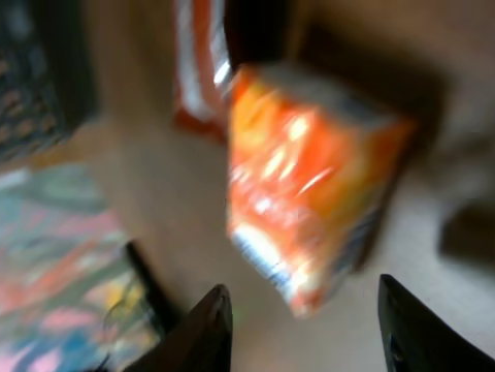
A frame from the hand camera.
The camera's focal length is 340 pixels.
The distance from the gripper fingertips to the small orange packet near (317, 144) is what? 1.8 in
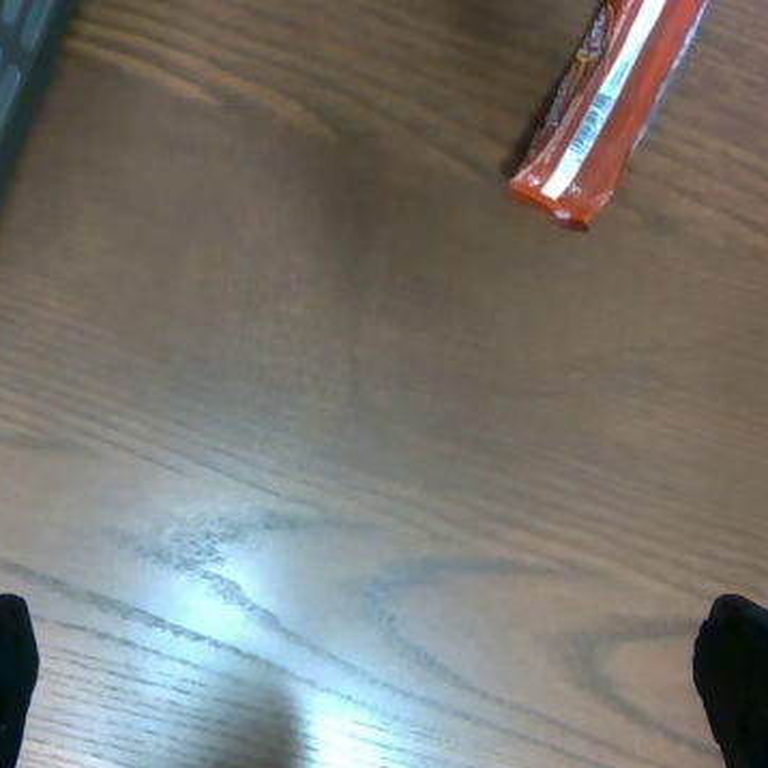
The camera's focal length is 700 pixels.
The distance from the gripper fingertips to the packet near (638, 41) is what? 12.9 in
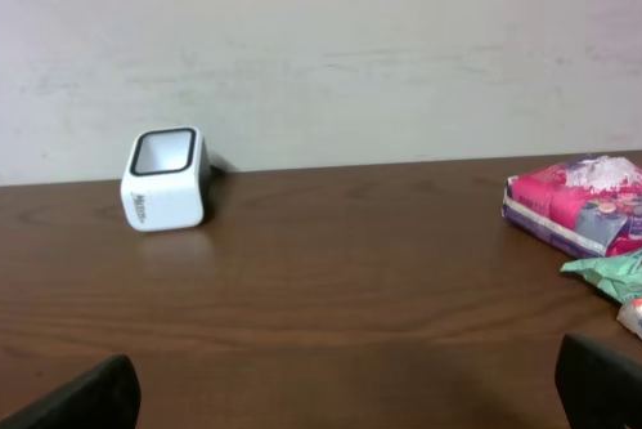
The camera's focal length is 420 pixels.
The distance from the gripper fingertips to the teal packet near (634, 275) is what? 12.8 in
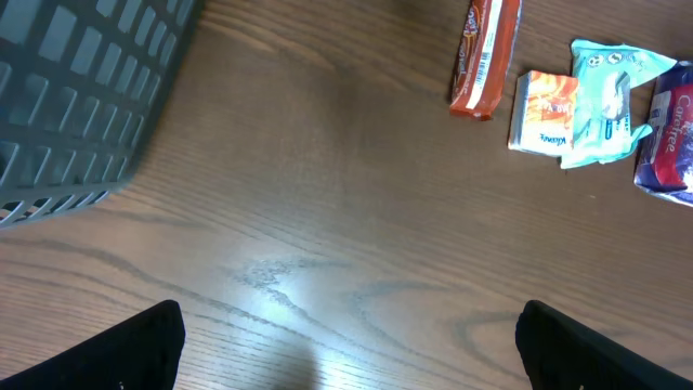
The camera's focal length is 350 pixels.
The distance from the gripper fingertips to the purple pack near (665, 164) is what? 15.0 in
